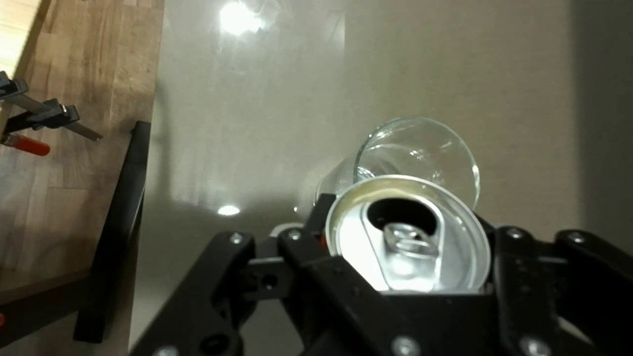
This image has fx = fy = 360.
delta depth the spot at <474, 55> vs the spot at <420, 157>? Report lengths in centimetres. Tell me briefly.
My estimate is 15.1 cm.

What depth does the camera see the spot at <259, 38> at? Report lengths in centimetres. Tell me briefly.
Roughly 35.6 cm from the viewpoint.

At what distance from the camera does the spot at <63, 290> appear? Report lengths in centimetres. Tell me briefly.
Roughly 75.9 cm from the viewpoint.

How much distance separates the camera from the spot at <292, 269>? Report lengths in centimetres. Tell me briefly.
It's 11.4 cm away.

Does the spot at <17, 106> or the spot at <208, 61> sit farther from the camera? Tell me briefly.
That would be the spot at <17, 106>.

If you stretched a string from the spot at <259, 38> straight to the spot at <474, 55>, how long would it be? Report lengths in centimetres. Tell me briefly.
roughly 23.0 cm

